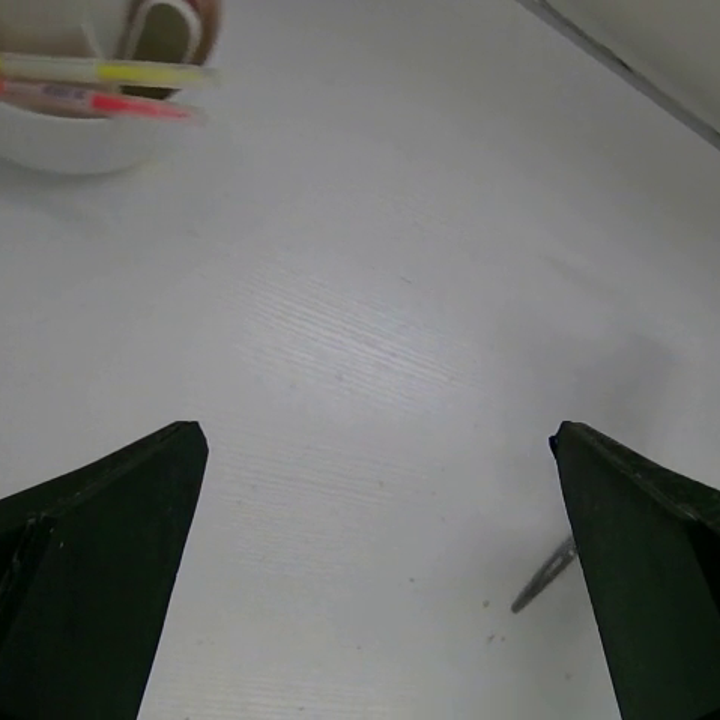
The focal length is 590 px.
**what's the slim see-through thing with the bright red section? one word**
pen

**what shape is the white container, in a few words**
round with curved sides

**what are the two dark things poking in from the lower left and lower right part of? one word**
gripper

**Compute the distance along the gripper's forward axis from the finger tips to the yellow stick at column 68, row 68. [cm] No need to be exact. Answer in a sentence.**
That'd be 19cm.

